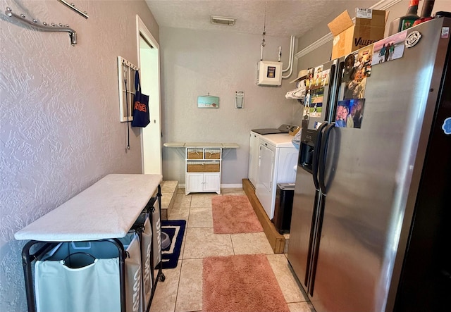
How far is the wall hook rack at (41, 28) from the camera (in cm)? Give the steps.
Edges: (6, 8), (76, 38)
Actual span ≈ 36.5 cm
Span in pixels = √((76 - 6)² + (38 - 8)²) = 76 px
Focal length ≈ 210 px
Depth = focal length · actual span / span in pixels = 210 · 36.5 / 76 = 100.9 cm
